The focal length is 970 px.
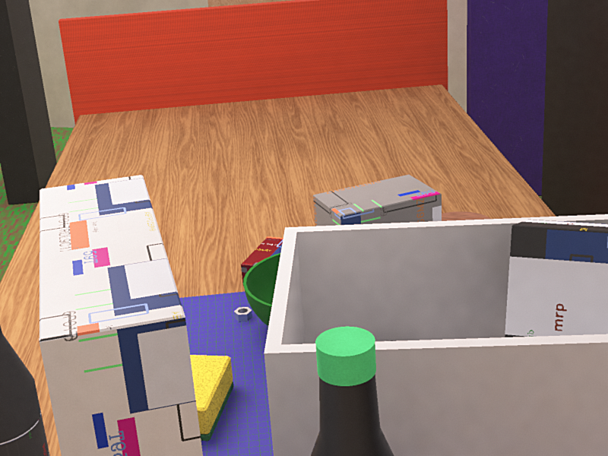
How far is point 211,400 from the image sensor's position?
0.814m

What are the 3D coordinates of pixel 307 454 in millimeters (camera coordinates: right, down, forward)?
(2, 147, 630)

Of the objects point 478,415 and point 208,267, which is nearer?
point 478,415

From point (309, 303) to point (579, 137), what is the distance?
1041mm

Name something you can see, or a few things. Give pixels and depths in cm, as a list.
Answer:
- nut (243, 314): 99.8 cm

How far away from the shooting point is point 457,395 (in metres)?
0.607

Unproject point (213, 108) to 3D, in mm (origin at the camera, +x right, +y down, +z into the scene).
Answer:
(-165, -220, 1775)

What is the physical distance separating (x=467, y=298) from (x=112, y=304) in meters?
0.452

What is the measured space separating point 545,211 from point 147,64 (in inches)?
33.36

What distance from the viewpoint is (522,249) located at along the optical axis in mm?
640

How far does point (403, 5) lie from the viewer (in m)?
1.763

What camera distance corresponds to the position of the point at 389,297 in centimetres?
79.5

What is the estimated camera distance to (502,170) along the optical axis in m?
1.374

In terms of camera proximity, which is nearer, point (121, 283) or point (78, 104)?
point (121, 283)

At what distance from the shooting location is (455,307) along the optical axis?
31.32 inches

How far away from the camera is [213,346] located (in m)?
0.958

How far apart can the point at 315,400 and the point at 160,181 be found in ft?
2.821

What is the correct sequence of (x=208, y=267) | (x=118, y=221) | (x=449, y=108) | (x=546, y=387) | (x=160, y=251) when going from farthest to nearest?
(x=449, y=108) > (x=208, y=267) > (x=546, y=387) > (x=118, y=221) > (x=160, y=251)
